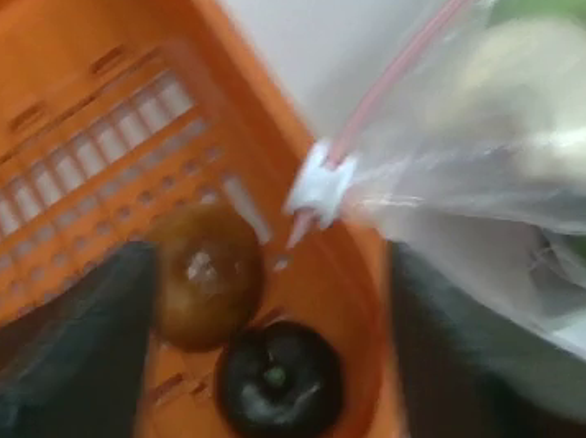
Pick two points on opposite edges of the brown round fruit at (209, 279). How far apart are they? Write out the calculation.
Real size ≈ 7.8 cm
Edges: (205, 203), (213, 348)
Apparent size = √((213 - 205)² + (348 - 203)²) = 145 px
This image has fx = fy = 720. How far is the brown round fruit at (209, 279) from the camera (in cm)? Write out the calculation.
Depth = focal length × real size / apparent size = 720 × 7.8 / 145 = 38.7 cm
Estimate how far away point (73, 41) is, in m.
0.470
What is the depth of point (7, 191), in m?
0.453
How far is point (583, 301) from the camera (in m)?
0.369
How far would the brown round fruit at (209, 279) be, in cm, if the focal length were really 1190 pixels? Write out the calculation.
Depth = focal length × real size / apparent size = 1190 × 7.8 / 145 = 64.0 cm
